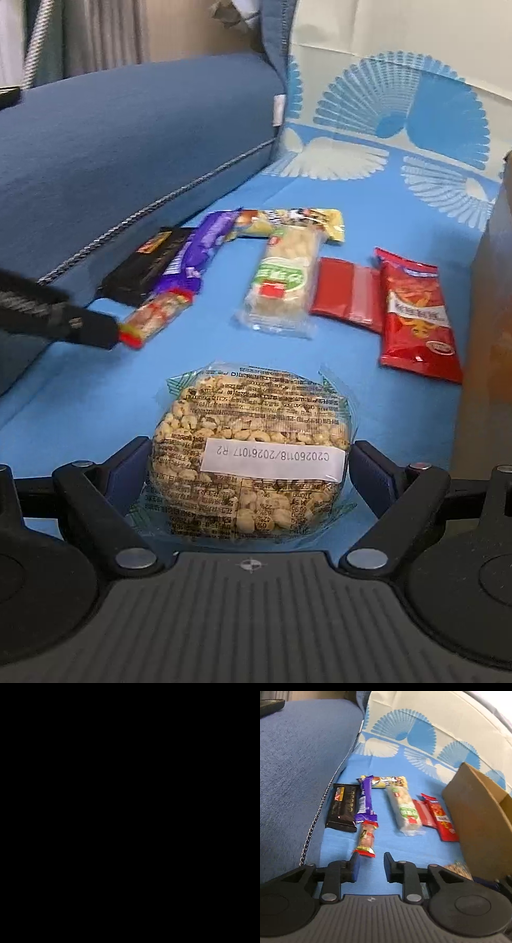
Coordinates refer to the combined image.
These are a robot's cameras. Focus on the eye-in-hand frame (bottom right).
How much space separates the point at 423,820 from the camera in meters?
0.301

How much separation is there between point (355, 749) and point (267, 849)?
482 mm

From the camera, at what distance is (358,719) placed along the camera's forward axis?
0.368 m

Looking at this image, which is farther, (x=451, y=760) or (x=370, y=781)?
(x=451, y=760)

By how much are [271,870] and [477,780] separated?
0.392 m

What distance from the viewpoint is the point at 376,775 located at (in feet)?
1.224

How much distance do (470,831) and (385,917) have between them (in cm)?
30.5

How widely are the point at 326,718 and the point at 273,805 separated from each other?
172mm

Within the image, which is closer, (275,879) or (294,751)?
(275,879)

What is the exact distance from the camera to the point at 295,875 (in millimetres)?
73

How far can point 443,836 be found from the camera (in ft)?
0.971

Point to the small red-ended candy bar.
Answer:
[366,839]

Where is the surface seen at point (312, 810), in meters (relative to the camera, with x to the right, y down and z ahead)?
(-0.087, -0.008, 0.156)

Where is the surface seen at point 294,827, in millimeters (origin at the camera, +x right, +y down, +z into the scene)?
(-82, 9, 111)

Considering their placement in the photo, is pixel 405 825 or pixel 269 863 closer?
pixel 269 863

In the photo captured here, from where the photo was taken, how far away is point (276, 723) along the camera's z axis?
0.083m

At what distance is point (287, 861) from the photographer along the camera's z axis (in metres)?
0.098

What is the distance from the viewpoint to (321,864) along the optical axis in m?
0.173
